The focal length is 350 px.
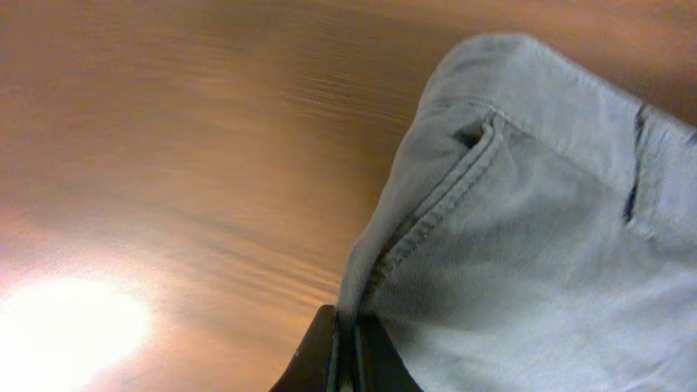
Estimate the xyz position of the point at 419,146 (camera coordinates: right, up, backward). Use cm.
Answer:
(7.1, 4.6, -33.7)

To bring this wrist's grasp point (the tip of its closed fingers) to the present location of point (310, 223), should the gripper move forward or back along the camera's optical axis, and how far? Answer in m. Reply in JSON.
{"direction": "forward", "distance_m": 0.234}

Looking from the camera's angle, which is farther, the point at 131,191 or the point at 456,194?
the point at 131,191

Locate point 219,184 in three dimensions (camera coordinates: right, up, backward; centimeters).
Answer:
(-12.2, 1.0, -34.4)

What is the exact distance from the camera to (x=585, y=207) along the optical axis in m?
0.32

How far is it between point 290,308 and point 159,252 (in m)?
0.14

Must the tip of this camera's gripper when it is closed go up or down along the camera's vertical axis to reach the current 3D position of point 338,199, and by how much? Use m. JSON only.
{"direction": "up", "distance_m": 0.030}

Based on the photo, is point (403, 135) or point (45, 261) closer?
point (403, 135)

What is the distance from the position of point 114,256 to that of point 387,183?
28.3 centimetres

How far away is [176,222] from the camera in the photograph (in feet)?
1.14

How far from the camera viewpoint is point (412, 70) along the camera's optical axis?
12.72 inches

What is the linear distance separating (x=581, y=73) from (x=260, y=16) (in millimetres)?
301

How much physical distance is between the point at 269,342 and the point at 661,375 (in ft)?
1.16

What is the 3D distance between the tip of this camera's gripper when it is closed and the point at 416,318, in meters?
0.24

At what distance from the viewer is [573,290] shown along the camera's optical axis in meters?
0.32

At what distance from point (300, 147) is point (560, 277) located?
26.8cm

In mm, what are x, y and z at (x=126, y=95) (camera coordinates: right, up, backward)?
(-226, 103, -363)

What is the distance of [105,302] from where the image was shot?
0.35 metres

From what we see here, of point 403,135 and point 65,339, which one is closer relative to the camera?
point 403,135

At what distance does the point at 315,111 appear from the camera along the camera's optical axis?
33.4cm

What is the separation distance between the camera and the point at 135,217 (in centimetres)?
35.4

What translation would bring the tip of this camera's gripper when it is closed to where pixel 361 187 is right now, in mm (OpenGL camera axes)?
(15, 41, -230)

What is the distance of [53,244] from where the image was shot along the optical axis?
36.6cm

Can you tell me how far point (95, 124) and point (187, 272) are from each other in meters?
0.19

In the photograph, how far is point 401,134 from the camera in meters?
0.32
